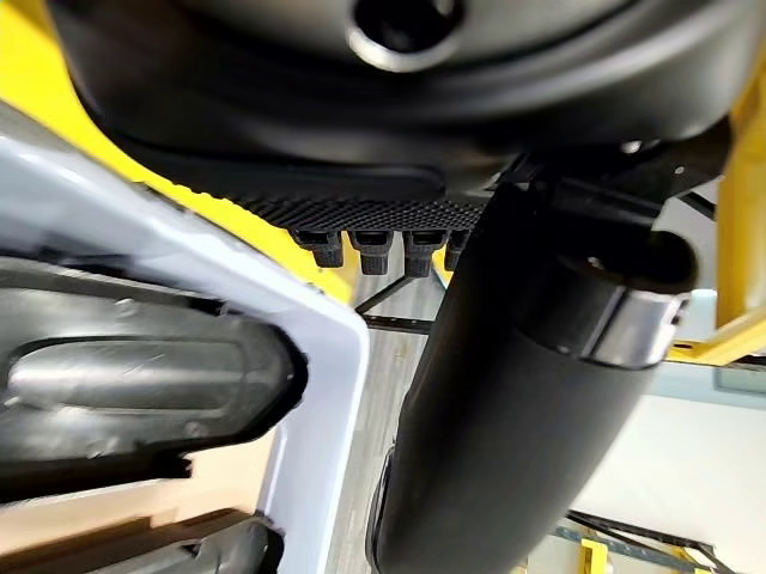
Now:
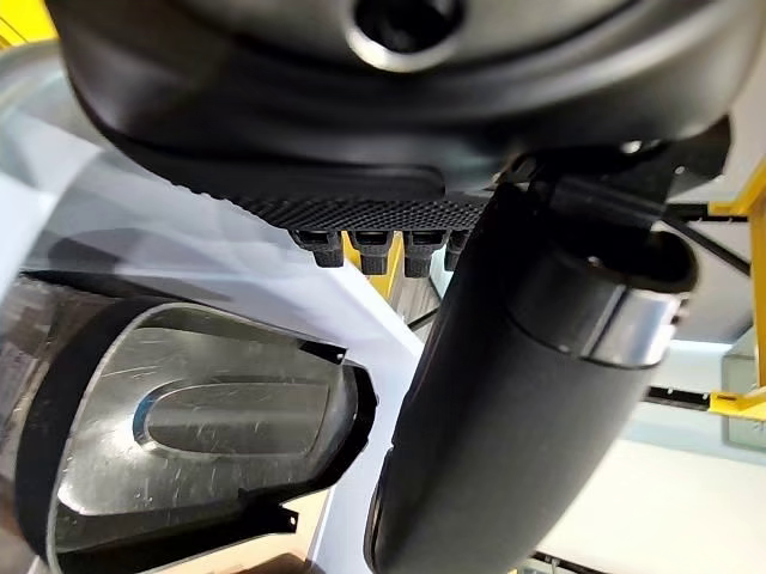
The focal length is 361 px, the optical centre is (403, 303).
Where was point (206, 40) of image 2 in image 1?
on the gripper
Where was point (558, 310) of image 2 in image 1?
on the gripper
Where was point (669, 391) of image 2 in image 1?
hidden
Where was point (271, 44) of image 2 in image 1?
on the gripper
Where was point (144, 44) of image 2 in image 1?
on the gripper
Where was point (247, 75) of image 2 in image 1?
on the gripper
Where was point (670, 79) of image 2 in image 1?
on the gripper
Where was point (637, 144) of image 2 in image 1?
on the gripper
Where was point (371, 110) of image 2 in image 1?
on the gripper
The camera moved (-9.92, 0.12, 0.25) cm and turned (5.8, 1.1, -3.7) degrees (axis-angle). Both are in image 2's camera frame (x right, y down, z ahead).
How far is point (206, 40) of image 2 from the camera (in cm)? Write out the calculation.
In image 1: it moves with the camera, so can't triangulate
Depth ≈ 4.6 cm
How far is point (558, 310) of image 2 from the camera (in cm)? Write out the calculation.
In image 1: it moves with the camera, so can't triangulate
Depth ≈ 5.7 cm
